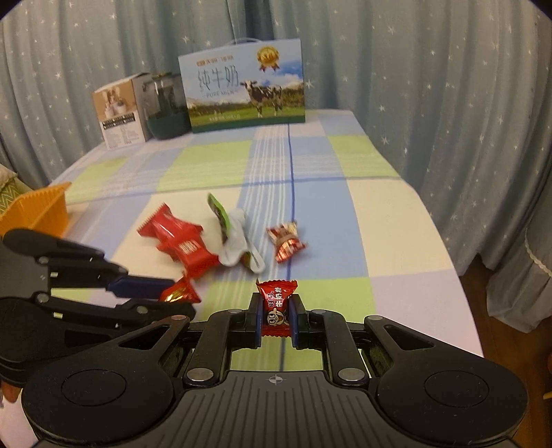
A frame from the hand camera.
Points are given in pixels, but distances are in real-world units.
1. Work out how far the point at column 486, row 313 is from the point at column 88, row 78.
Approx. 198.0 centimetres
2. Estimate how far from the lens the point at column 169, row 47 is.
Approx. 61.7 centimetres
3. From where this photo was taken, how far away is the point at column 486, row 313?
Approx. 90.5 centimetres
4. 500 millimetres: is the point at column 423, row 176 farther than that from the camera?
Yes
